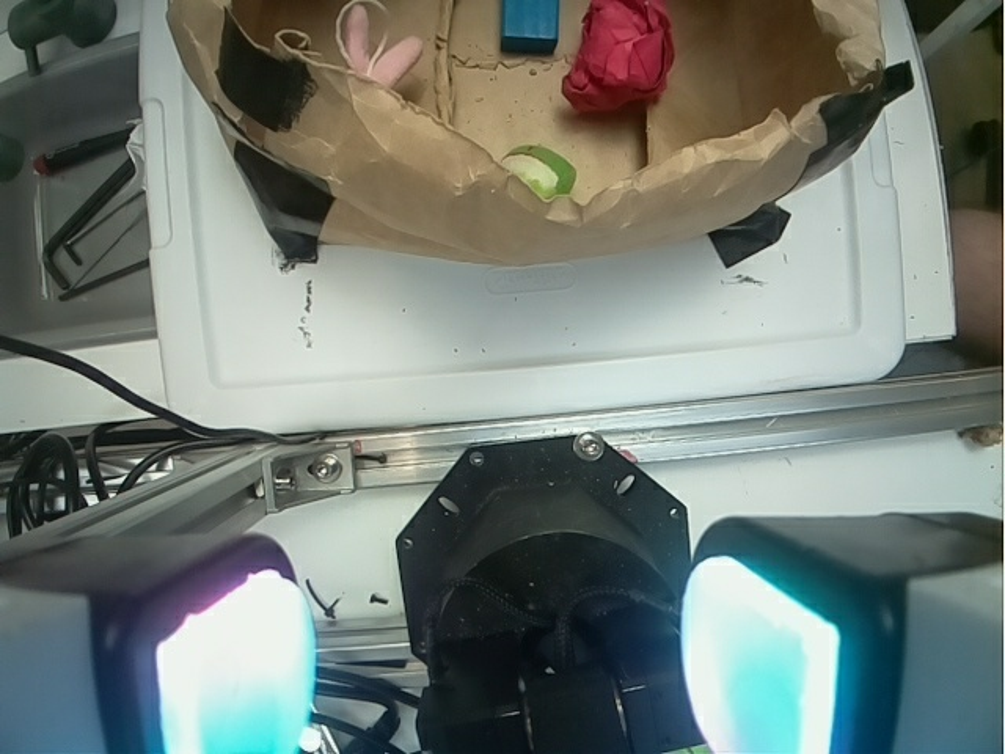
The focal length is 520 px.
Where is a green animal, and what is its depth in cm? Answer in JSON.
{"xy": [542, 172], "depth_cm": 26.1}
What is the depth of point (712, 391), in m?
0.276
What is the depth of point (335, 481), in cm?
26.9
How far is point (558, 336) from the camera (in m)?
0.278
